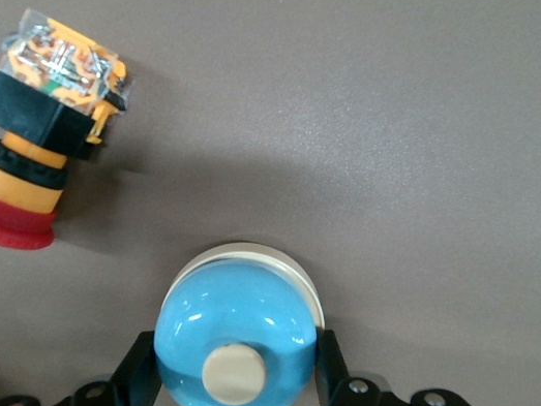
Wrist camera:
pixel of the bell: (237, 350)
